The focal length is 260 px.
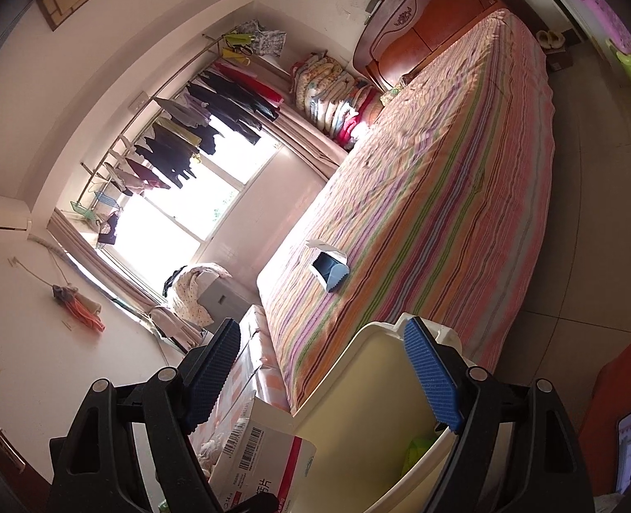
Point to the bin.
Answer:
(361, 400)

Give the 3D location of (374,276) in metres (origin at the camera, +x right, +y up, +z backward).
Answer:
(0.084, -0.028, -0.362)

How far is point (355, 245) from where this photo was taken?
1.466ft

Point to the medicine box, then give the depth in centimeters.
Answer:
(261,454), 14.3 centimeters

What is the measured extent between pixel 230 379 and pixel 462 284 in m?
0.663

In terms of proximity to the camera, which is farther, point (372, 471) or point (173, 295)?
point (173, 295)

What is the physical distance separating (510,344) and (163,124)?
111.18 inches

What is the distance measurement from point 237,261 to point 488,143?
8.734ft

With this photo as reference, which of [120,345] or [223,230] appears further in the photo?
[223,230]

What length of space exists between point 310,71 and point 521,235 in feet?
8.281

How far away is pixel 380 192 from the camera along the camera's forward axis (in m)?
0.523

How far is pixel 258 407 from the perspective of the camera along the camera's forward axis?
175mm

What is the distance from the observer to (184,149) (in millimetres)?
2005

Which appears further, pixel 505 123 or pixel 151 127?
pixel 151 127

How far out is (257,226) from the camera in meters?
2.809

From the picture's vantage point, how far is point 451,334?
0.165m

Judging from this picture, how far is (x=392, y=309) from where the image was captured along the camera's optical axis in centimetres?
34.6

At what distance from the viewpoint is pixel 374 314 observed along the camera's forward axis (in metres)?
0.346

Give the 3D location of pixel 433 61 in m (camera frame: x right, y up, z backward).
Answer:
(0.831, 1.391, -1.288)
